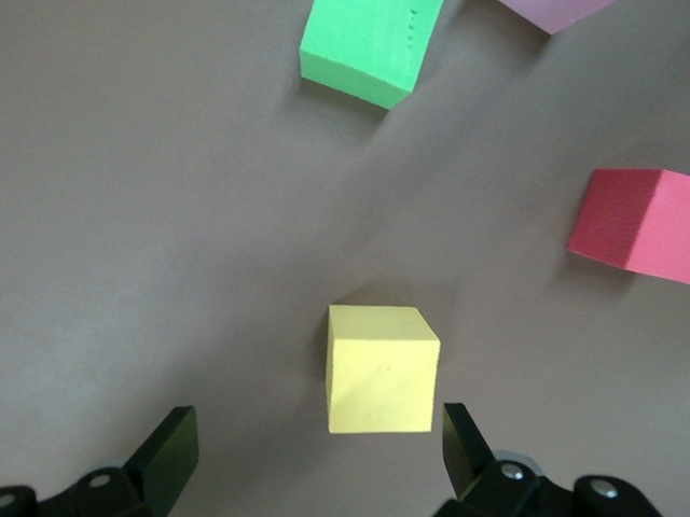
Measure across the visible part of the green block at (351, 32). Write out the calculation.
True span ≈ 6.0 cm
Endpoints: (307, 18), (423, 57)
Span in pixels = √((423 - 307)² + (57 - 18)²) = 122 px
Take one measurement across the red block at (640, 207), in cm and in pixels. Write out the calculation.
True span ≈ 6.0 cm
Endpoints: (627, 269), (649, 170)
Span in pixels = √((649 - 627)² + (269 - 170)²) = 101 px
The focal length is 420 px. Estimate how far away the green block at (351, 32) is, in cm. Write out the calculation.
Depth = focal length · true span / span in pixels = 420 · 6.0 / 122 = 20.7 cm
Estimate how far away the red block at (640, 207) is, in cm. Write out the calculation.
Depth = focal length · true span / span in pixels = 420 · 6.0 / 101 = 25.0 cm
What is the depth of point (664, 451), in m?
0.34
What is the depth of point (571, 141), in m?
0.28
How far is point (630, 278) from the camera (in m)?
0.31
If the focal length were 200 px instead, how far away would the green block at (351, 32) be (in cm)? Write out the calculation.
Depth = focal length · true span / span in pixels = 200 · 6.0 / 122 = 9.8 cm
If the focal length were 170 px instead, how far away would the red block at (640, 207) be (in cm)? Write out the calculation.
Depth = focal length · true span / span in pixels = 170 · 6.0 / 101 = 10.1 cm
